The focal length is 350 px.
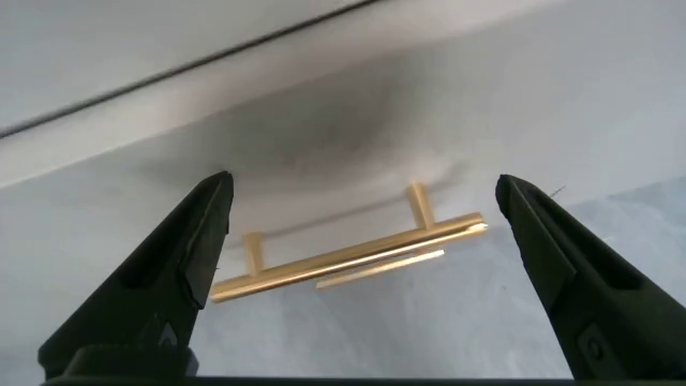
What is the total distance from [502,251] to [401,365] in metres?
0.26

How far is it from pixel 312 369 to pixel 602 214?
0.56 m

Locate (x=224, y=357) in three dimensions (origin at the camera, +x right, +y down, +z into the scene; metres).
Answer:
(-0.221, 0.314, 0.661)

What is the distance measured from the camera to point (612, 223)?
1.870ft

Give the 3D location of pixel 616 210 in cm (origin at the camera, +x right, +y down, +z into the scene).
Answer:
(45.5, 3.1, 57.2)

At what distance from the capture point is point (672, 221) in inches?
21.98

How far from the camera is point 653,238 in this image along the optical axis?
1.840 feet

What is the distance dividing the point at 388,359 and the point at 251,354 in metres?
0.26

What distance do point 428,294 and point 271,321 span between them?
0.29 m

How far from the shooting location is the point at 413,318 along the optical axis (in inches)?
23.80

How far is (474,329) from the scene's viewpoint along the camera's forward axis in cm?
58.5

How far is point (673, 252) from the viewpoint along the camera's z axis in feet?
1.82

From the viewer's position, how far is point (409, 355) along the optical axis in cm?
59.5

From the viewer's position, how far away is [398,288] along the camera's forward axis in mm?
618

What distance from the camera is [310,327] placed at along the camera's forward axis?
63.9cm

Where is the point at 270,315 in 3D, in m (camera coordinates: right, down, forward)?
(-0.133, 0.234, 0.660)
